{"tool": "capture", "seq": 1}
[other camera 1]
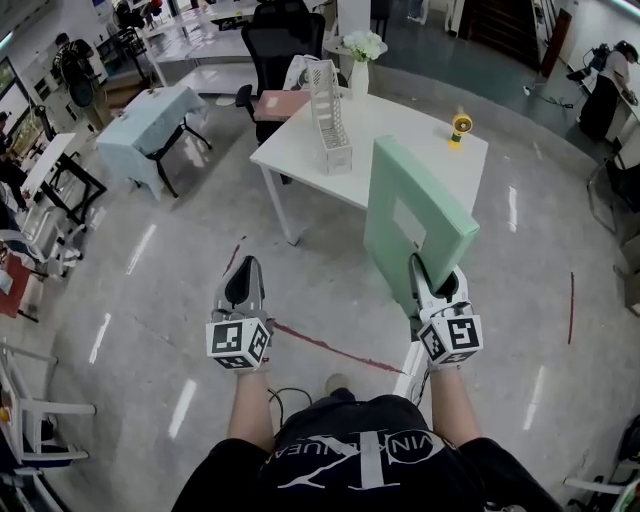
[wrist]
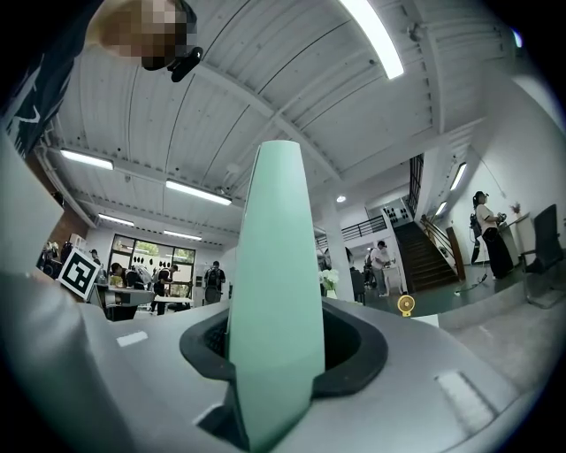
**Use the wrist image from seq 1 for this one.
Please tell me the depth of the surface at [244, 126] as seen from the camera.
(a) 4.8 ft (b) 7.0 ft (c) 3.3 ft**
a

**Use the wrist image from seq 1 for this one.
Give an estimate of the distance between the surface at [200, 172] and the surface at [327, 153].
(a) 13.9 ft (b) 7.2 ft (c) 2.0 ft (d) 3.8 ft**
b

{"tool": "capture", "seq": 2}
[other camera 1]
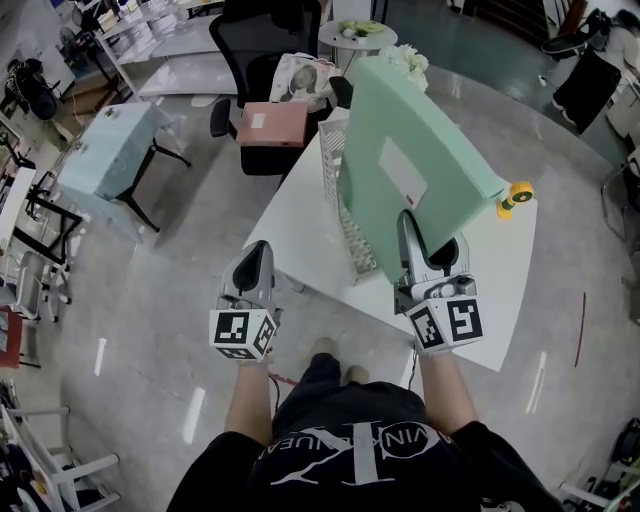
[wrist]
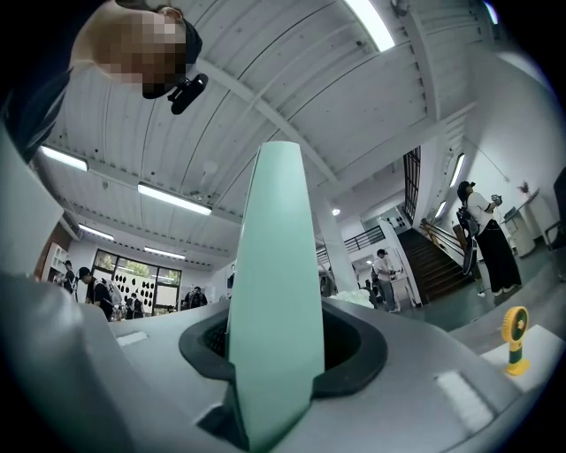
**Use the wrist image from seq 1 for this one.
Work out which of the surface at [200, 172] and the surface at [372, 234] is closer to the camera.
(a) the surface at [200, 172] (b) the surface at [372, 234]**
a

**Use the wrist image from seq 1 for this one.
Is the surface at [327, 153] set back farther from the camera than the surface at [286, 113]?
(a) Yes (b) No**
a

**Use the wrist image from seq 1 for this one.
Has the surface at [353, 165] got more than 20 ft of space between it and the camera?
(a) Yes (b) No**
b

